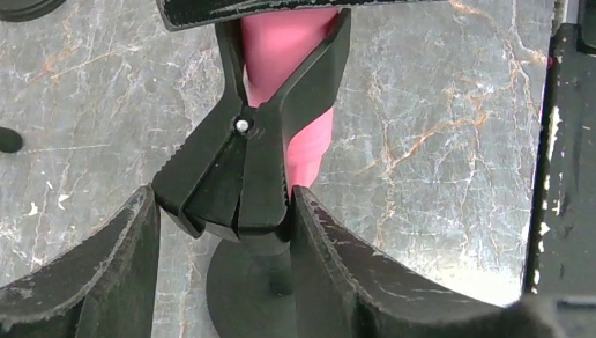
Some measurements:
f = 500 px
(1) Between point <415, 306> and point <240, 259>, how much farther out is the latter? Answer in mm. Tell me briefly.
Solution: 269 millimeters.
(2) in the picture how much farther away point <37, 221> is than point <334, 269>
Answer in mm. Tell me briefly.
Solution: Point <37, 221> is 278 millimeters farther back.
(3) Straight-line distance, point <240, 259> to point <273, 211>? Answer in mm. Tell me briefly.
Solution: roughly 219 millimeters
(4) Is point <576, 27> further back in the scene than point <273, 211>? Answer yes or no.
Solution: yes
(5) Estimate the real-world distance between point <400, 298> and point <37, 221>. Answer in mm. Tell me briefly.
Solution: Estimated: 364 millimeters.
